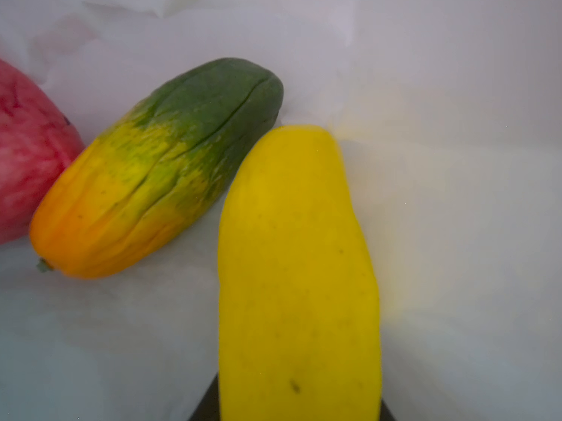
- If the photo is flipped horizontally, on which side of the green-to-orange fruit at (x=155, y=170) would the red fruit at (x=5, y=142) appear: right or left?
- right
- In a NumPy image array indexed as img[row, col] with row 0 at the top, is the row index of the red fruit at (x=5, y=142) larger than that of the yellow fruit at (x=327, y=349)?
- no
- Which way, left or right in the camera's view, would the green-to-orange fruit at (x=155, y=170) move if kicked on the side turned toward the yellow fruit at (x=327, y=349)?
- left
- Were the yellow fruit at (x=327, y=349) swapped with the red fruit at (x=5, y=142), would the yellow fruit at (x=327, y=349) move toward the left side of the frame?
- yes
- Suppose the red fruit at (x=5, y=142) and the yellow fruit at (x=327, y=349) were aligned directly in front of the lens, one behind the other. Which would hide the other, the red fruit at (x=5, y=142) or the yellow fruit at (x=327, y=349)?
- the yellow fruit
